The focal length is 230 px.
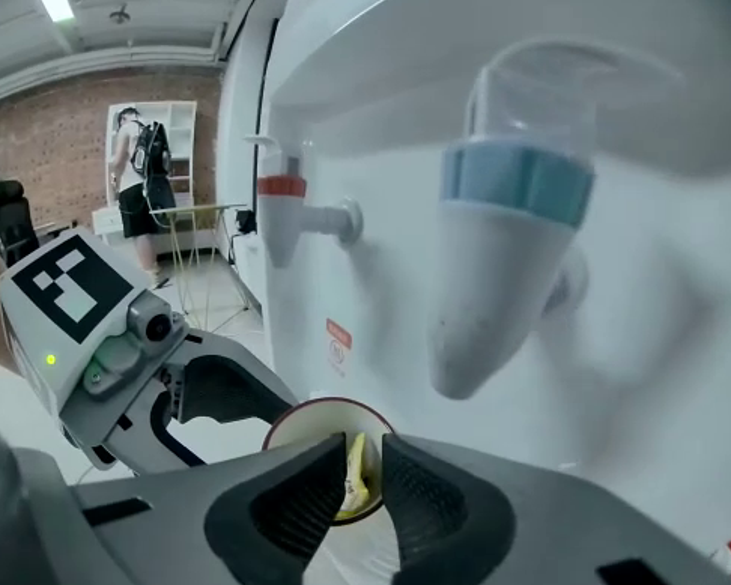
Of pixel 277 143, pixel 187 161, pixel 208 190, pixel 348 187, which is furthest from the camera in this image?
pixel 208 190

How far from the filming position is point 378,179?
12.0cm

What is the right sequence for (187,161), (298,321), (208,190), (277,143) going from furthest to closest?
(208,190), (187,161), (298,321), (277,143)

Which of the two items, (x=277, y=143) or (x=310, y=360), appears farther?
(x=310, y=360)

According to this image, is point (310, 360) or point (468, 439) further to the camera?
point (310, 360)

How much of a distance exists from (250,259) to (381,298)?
153.8 cm

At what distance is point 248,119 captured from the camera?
184.8 centimetres

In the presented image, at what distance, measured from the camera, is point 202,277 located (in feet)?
6.439

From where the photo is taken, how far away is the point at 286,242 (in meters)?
0.120

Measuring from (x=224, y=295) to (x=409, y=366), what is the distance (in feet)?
6.202

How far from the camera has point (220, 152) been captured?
2.210 m

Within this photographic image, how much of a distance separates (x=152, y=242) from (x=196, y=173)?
1.302 metres

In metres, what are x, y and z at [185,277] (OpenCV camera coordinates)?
(-1.819, -0.199, 1.963)

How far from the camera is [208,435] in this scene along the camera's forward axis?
0.630m

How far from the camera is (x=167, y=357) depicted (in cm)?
12.1

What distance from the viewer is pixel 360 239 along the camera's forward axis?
0.139 metres

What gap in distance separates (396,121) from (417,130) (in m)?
0.016

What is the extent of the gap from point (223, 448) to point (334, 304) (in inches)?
32.52

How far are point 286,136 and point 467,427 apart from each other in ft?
0.742

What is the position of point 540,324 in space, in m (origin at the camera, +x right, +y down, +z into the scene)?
(0.061, 0.009, 0.067)

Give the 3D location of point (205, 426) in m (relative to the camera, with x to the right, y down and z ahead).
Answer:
(-0.610, 0.492, 0.659)

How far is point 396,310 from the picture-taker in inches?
4.83

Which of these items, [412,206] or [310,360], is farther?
[310,360]
